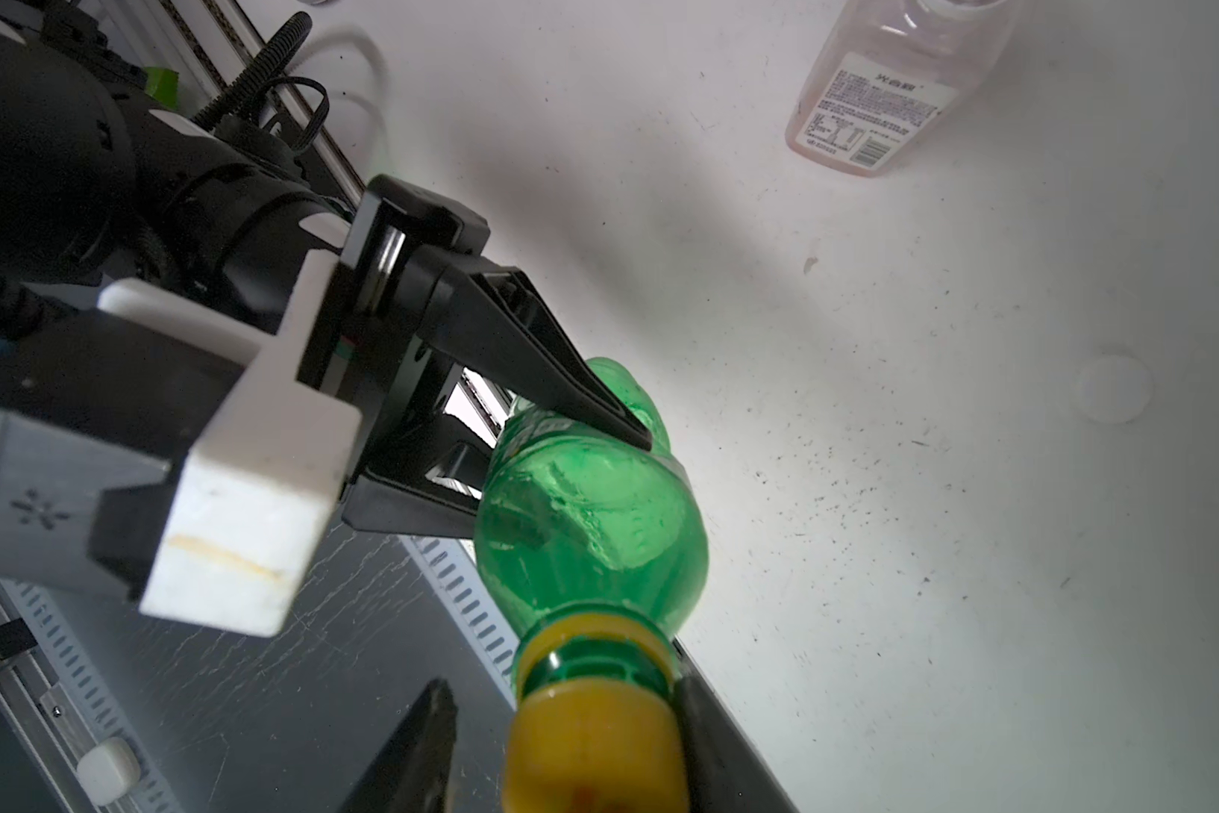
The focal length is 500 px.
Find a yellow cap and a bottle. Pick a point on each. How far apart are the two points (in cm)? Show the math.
Yellow cap: at (594, 773), depth ~ 7.2 cm
Bottle: at (913, 48), depth ~ 20.8 cm
Difference across the image ~ 23.6 cm
Depth difference = 20.8 - 7.2 = 13.6 cm
Distance = sqrt(difference across the image**2 + depth difference**2) = sqrt(23.6**2 + 13.6**2) = 27.2 cm
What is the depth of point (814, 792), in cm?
36.3
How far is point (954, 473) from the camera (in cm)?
32.8
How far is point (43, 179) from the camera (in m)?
0.116
